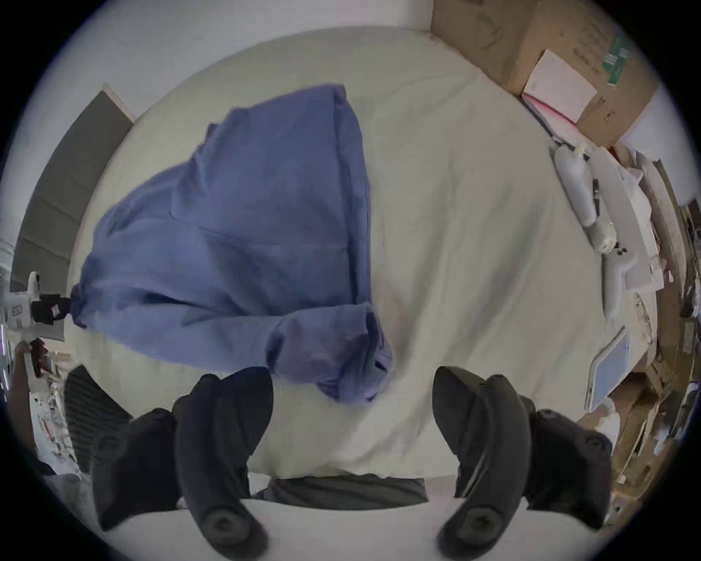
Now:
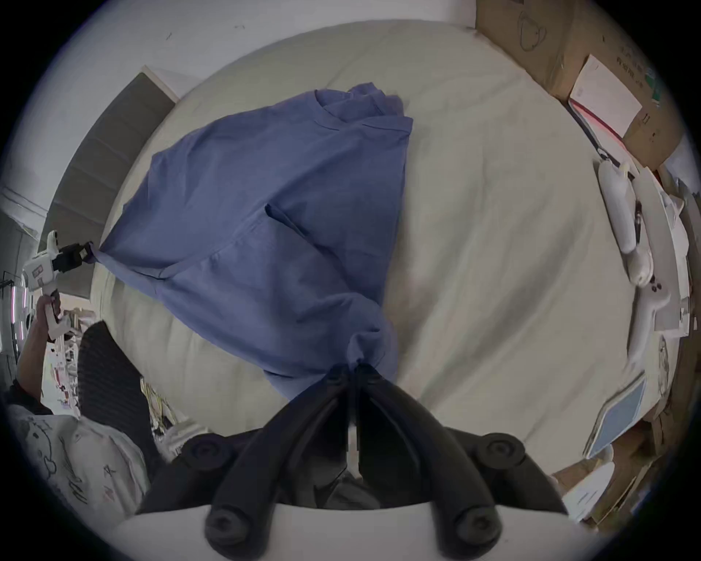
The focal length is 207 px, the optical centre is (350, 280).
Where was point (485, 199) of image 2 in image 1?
[456, 195]
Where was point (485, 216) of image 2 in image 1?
[457, 210]
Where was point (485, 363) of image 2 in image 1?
[479, 342]
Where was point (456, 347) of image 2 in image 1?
[452, 333]
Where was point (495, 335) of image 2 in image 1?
[484, 316]
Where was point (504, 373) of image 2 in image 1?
[497, 348]
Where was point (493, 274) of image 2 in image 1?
[473, 262]
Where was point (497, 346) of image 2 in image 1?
[487, 325]
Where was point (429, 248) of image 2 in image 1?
[412, 246]
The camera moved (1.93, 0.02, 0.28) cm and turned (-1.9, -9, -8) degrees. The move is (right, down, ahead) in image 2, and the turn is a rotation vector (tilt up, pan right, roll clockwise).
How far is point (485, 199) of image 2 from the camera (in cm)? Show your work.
In image 1: (456, 195)
Lens distortion: too large to triangulate
Estimated depth ≈ 14.7 cm
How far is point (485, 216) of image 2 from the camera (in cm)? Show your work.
In image 1: (457, 210)
Lens distortion: too large to triangulate
Estimated depth ≈ 14.5 cm
